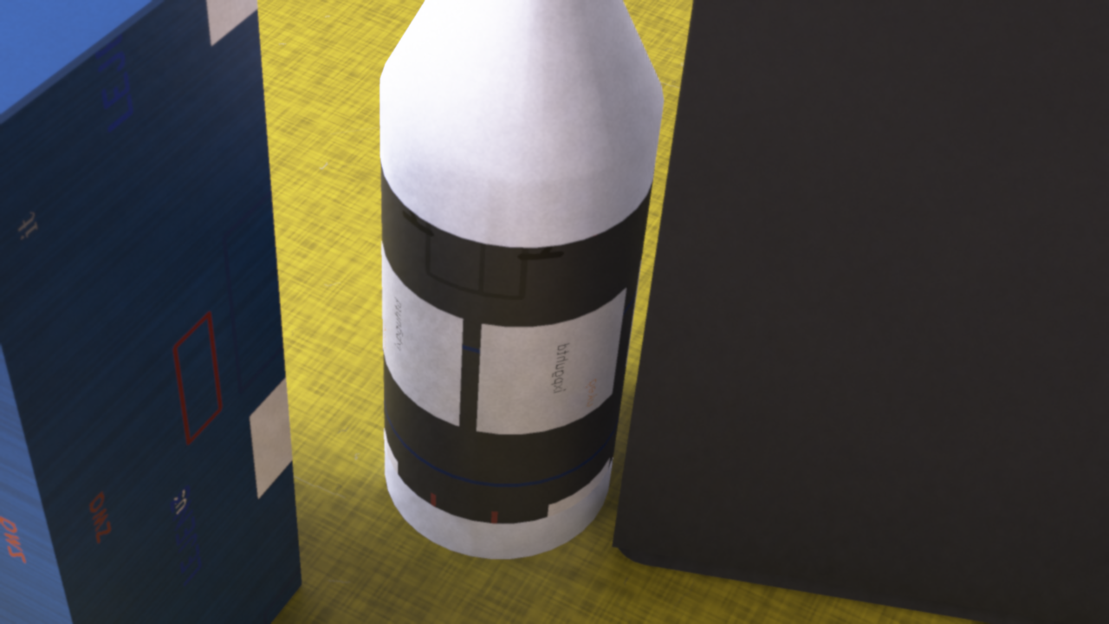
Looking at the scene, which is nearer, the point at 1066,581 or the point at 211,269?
the point at 211,269

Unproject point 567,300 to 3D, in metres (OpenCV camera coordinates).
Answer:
(0.003, -0.003, 0.351)

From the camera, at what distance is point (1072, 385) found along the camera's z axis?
0.320 meters

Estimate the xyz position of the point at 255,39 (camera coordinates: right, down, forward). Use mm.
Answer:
(-54, -49, 284)

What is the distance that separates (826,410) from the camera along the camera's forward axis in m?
0.342

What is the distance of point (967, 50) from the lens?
0.829ft

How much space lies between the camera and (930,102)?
26.3cm

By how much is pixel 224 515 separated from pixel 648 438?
0.316ft

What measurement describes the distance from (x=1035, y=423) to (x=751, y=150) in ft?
0.326

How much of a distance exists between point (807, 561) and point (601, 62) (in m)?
0.146

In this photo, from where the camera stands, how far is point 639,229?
0.356m

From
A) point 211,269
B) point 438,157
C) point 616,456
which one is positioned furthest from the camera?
point 616,456

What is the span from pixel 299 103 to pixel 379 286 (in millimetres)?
95

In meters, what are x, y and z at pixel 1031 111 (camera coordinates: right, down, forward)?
(0.079, -0.033, 0.261)

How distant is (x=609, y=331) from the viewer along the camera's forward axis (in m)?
0.369

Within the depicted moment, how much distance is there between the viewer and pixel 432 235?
1.119 ft

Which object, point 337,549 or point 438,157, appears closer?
point 438,157

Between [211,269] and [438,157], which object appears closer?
[211,269]

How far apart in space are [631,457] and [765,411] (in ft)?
0.130

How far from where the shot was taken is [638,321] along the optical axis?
480 millimetres

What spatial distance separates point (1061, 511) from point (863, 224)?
0.108 meters

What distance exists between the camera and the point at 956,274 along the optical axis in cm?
29.8

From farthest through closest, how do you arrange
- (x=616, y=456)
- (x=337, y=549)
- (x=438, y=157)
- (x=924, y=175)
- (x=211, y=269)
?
(x=616, y=456) > (x=337, y=549) > (x=438, y=157) > (x=211, y=269) > (x=924, y=175)
